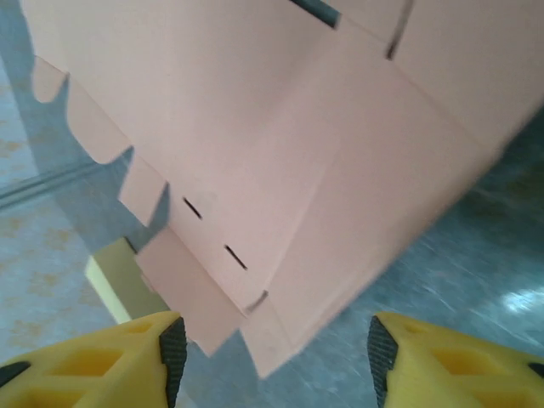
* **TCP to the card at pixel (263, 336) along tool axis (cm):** 9.5
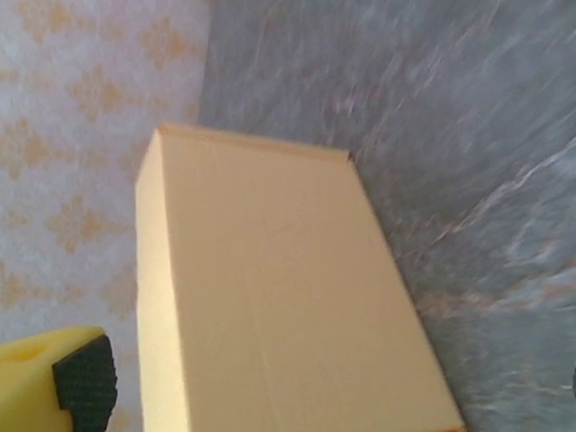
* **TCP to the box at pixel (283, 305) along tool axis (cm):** 8.3
